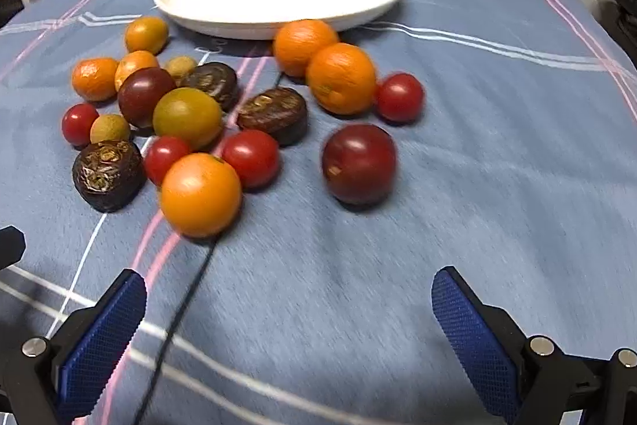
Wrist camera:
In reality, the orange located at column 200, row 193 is 0.037 m wide.
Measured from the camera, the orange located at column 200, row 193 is 0.152 m away.
